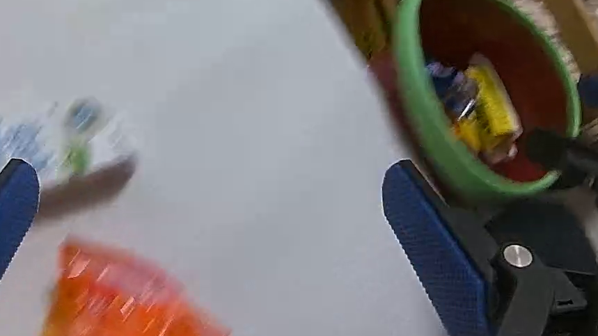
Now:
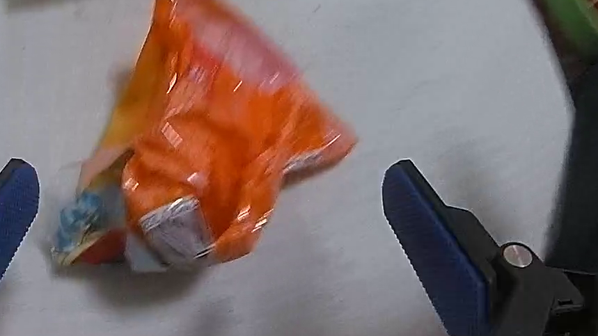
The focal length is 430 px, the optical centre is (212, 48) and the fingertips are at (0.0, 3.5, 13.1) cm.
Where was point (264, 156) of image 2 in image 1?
out of view
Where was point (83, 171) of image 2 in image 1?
out of view
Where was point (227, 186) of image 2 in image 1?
out of view
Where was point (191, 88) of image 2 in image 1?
[89, 317]
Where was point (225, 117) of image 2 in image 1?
[115, 332]
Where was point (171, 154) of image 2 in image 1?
out of view
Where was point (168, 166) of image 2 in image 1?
out of view
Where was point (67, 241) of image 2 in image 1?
out of view
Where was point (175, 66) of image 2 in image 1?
[77, 304]
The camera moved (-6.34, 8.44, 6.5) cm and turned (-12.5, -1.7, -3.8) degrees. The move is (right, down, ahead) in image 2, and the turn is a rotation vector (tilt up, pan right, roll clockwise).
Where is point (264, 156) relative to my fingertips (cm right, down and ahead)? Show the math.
Same point in image 1: out of view, so can't triangulate
Estimated depth ≈ 15.5 cm
Right of the camera = (x - centre x) * depth / focal length = (264 - 212) * 15.5 / 430 = 1.9 cm
Down from the camera = (y - centre y) * depth / focal length = (156 - 48) * 15.5 / 430 = 3.9 cm
Offset = (right, down, depth) - fingertips = (1.9, 3.9, 15.5) - (0.0, 3.5, 13.1) = (1.9, 0.4, 2.4) cm
Is that point where the fingertips would close? no
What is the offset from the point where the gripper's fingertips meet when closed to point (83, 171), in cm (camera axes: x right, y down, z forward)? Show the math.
Same point in image 1: out of view, so can't triangulate
Estimated depth ≈ 17.5 cm
Right of the camera ≈ -5.6 cm
Down from the camera ≈ 5.3 cm
Offset = (right, down, depth) - fingertips = (-5.6, 5.3, 17.5) - (0.0, 3.5, 13.1) = (-5.6, 1.8, 4.4) cm
Is that point where the fingertips would close? no
